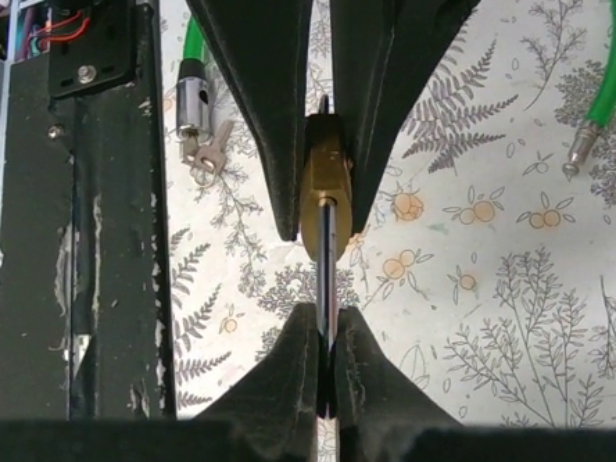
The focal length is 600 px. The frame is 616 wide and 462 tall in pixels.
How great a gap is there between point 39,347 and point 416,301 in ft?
0.787

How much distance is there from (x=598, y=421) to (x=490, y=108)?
0.611 feet

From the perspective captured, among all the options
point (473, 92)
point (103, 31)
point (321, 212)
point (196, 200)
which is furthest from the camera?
point (103, 31)

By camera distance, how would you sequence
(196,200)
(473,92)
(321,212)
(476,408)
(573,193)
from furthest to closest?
(196,200), (473,92), (573,193), (476,408), (321,212)

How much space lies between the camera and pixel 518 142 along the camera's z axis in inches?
13.69

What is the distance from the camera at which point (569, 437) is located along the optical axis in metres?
0.033

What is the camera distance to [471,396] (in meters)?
0.304

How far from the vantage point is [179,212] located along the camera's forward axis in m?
0.397

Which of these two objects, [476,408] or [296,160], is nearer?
[296,160]

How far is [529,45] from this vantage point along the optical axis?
368mm

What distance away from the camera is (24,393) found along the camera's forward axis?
1.235 feet

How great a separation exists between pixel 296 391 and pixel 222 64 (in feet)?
0.240

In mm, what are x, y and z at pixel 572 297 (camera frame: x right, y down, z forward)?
(139, 35, 307)

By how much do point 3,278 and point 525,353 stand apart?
339 millimetres

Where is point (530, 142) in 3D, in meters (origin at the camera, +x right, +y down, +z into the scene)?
(0.130, -0.052, 0.345)

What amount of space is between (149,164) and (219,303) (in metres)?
0.117

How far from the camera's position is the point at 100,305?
387 millimetres

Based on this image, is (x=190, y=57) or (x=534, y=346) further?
(x=190, y=57)

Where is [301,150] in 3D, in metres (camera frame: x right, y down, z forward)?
(-0.001, -0.019, 0.145)

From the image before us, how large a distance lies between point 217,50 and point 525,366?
0.799ft

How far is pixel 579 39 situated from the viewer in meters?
0.360

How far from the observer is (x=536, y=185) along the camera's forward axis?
1.100 feet
